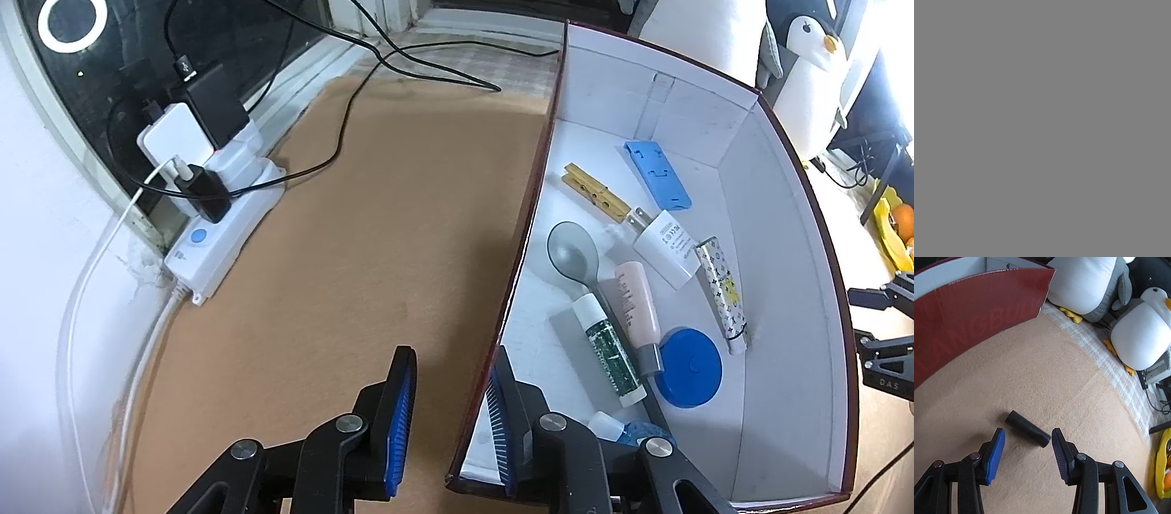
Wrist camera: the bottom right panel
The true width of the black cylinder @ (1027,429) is 0.6 in.
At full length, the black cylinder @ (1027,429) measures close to 1.9 in.
